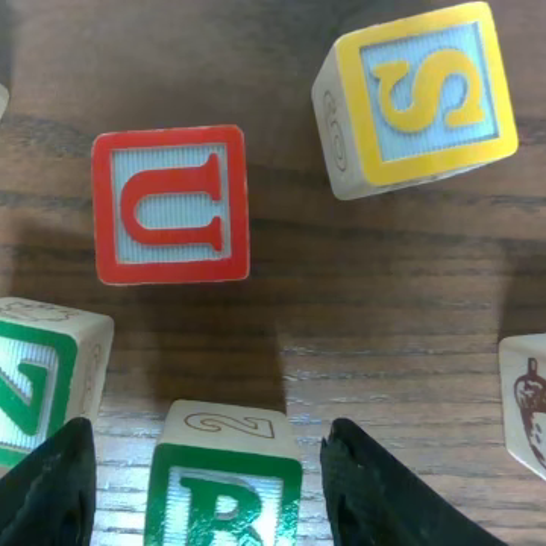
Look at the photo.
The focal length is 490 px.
Suppose the red-lettered block seen at (172, 172) leans over sideways onto the green-marked cube seen at (15, 381). Which side of the red-lettered block seen at (172, 172) should be propped, left or right, camera's view? left
Should the operator aim the camera further left or right to frame the green-marked cube seen at (15, 381) in the middle? left
After a quarter turn clockwise of the image, which of the red-lettered block seen at (172, 172) or the green-marked cube seen at (15, 381) lies closer to the left edge? the green-marked cube
